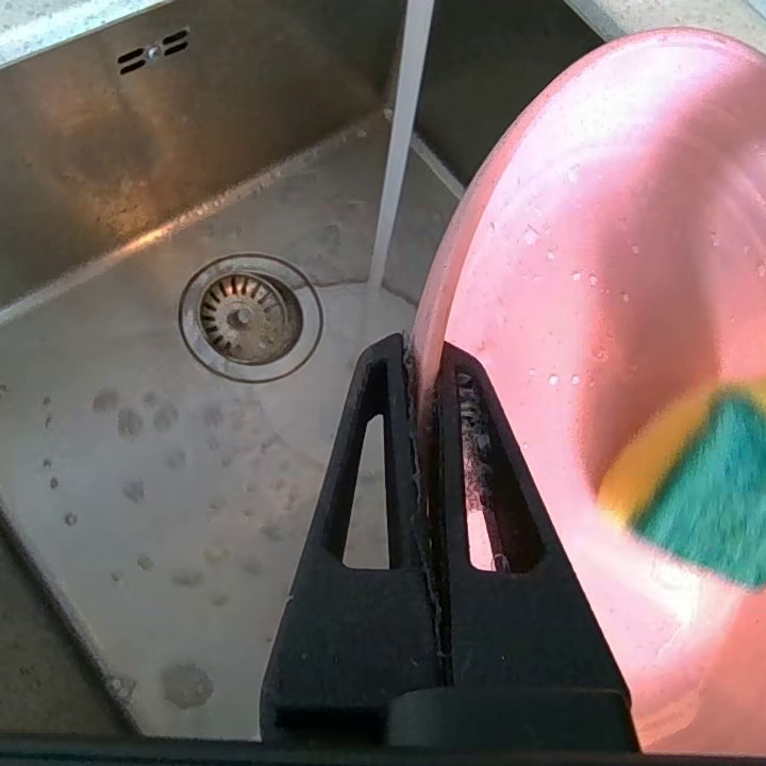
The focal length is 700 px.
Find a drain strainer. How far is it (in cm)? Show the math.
Position in the image: (249, 299)
Endpoints: (181, 318), (320, 318)
Apparent size = 320 - 181 = 139 px
Actual size ≈ 11.5 cm
Distance from the camera = focal length × actual size / apparent size = 700 × 11.5 / 139 = 57.9 cm
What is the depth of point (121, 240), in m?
0.577
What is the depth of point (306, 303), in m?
0.593
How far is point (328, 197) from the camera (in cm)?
63.3
